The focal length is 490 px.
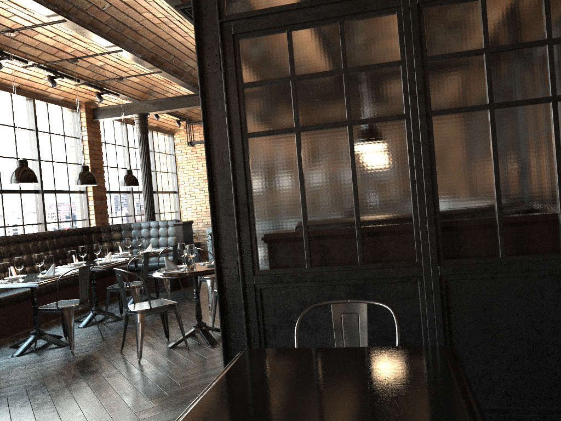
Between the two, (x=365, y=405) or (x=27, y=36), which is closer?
(x=365, y=405)

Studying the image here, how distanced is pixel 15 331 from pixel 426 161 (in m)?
5.56

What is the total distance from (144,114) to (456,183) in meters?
7.62

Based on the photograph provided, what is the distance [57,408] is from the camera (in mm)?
3498

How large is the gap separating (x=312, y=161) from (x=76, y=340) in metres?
3.96

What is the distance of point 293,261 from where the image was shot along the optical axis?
292 centimetres

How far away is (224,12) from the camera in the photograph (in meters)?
2.93

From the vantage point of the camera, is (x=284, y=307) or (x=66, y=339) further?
(x=66, y=339)

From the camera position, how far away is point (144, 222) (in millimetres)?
8837

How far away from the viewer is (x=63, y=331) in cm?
550

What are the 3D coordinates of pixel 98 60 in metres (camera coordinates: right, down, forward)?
(-2.71, -2.24, 7.22)

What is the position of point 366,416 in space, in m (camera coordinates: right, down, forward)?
(0.23, 0.54, 1.28)

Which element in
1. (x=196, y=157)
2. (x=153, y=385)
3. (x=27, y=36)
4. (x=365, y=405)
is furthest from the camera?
(x=196, y=157)

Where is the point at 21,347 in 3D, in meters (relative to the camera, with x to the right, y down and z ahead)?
(-2.71, 1.44, 5.08)

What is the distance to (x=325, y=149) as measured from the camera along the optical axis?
285cm

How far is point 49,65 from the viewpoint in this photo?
6.72 m

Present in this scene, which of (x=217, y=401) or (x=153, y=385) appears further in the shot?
(x=153, y=385)

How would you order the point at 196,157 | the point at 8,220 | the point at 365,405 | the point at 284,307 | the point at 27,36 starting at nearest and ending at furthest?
1. the point at 365,405
2. the point at 284,307
3. the point at 27,36
4. the point at 8,220
5. the point at 196,157

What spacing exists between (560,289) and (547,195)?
19.9 inches

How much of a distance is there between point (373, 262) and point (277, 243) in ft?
1.91

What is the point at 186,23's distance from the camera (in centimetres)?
588

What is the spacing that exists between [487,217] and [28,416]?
331cm

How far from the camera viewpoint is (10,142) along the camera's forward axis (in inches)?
302
